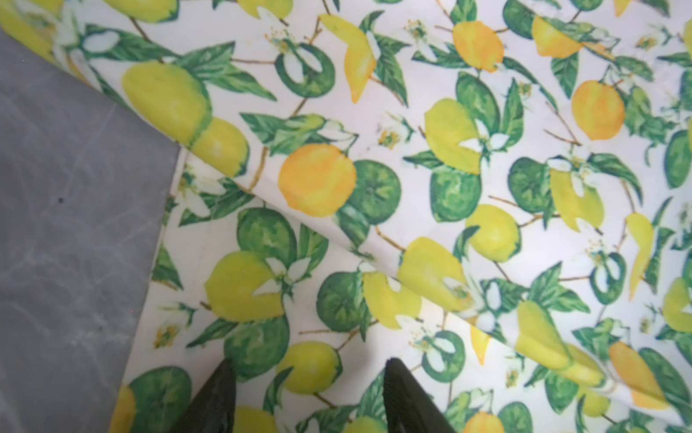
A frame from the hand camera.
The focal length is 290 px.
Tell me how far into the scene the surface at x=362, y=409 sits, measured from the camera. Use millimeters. 106 millimeters
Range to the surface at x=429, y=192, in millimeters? 99 millimeters
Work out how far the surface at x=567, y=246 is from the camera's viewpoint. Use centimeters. 11.7 centimeters
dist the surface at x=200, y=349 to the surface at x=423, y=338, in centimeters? 8.0 centimeters
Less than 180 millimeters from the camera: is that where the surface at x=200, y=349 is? Yes
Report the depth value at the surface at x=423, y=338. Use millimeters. 115 millimeters
